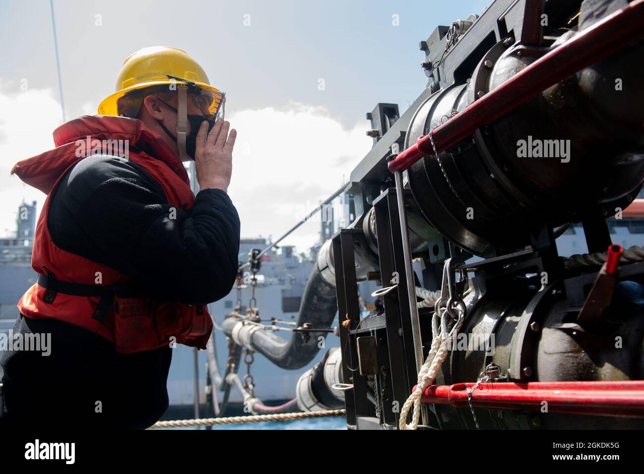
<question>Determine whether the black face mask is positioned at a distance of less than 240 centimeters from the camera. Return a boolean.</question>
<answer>true</answer>
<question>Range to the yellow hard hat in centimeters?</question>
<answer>163 centimeters</answer>
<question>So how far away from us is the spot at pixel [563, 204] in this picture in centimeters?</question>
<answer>129 centimeters</answer>
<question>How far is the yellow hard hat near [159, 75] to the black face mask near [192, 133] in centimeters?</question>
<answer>23 centimeters</answer>
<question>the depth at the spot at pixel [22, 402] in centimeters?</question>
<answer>120 centimeters</answer>
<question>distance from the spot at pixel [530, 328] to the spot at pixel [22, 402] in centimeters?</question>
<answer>97 centimeters</answer>
